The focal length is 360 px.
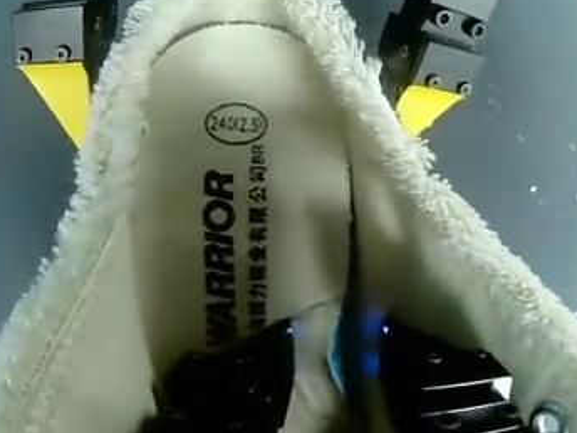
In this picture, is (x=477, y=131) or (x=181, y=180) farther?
(x=477, y=131)

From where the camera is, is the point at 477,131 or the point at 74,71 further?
the point at 477,131

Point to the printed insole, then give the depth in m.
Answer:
(244,227), 0.096 m

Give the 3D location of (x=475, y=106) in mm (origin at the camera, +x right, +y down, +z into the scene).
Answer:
(82, -49, 137)

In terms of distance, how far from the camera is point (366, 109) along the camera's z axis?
0.282 ft

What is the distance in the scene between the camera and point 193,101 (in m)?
0.09

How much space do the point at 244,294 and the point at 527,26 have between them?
0.20m

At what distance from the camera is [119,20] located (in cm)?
10.4

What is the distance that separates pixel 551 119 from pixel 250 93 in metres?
0.16

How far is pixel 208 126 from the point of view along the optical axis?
92 millimetres

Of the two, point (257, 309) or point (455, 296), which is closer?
point (455, 296)

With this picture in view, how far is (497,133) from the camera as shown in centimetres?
14.0

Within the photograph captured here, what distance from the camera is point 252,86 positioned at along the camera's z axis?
0.09m

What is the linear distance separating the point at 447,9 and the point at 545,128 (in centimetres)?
12.4

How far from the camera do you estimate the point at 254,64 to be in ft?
0.31

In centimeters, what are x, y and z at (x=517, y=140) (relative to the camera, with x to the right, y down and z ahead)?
(11.0, -3.7, 14.3)

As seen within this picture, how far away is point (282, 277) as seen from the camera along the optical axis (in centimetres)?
9.8

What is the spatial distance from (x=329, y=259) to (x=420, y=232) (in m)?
0.03
